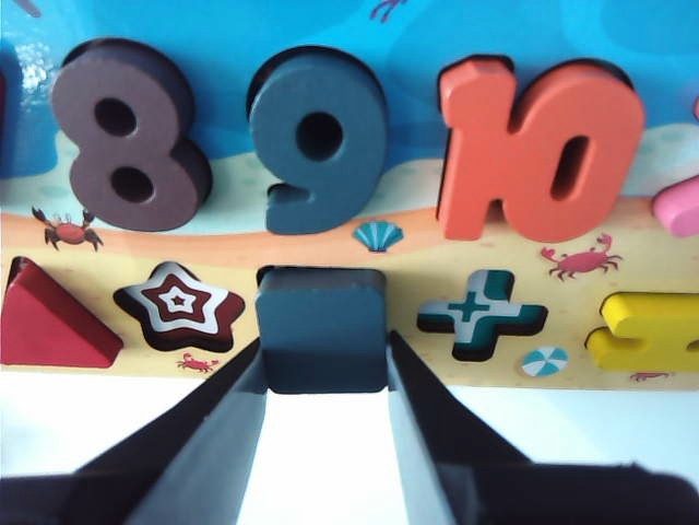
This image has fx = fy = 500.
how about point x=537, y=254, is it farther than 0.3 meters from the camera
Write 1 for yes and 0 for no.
0
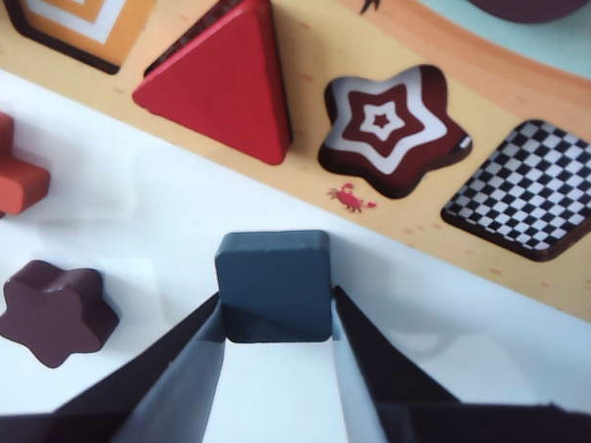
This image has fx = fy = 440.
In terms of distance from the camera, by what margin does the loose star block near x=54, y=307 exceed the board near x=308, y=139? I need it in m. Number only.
0.027
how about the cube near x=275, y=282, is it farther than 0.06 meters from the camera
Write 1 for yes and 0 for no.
1
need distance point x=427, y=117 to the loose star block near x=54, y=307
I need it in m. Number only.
0.114
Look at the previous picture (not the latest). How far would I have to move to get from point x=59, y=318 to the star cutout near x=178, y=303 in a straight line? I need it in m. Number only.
0.029
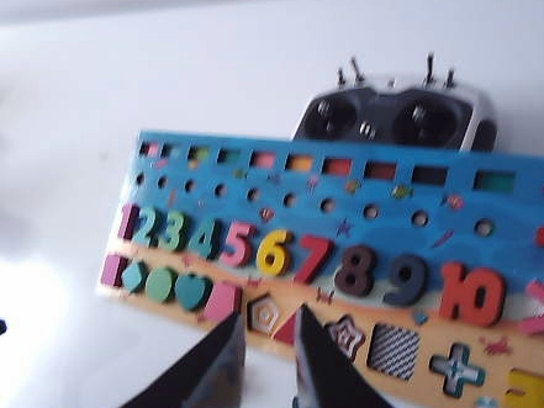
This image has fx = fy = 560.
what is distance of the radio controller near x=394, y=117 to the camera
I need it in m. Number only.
0.441
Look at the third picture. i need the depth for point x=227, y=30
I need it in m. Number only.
0.742
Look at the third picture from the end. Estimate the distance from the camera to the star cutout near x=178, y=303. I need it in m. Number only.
0.139
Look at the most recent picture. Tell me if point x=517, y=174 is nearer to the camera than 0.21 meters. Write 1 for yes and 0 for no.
0
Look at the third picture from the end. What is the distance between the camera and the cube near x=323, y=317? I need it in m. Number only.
0.119
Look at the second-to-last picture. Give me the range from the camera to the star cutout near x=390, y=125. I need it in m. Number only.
0.100
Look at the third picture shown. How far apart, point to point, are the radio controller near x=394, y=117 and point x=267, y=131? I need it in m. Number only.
0.182
